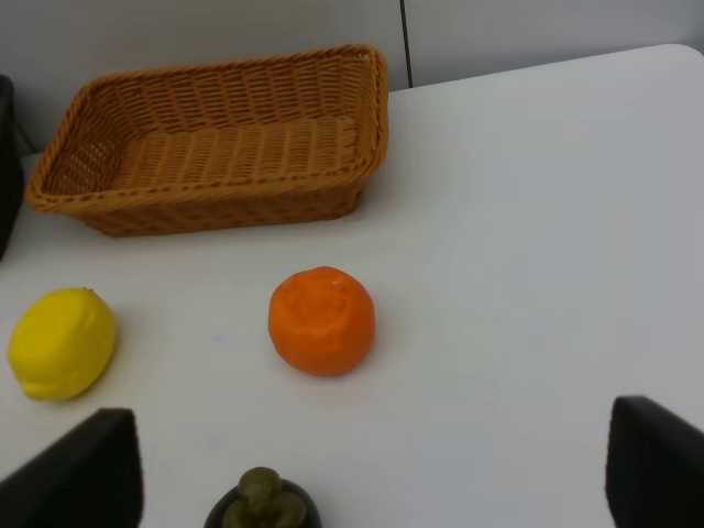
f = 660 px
<question>remaining fingertip advance to the orange in millimeters? Format: JSON</question>
<answer>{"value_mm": 280}</answer>
<question>remaining fingertip advance to the lemon in millimeters? Format: JSON</question>
<answer>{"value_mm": 288}</answer>
<question>What's the sideways correction so the jaws line up with the orange in millimeters? Format: JSON Use signs: + is right.</question>
<answer>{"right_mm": -21}</answer>
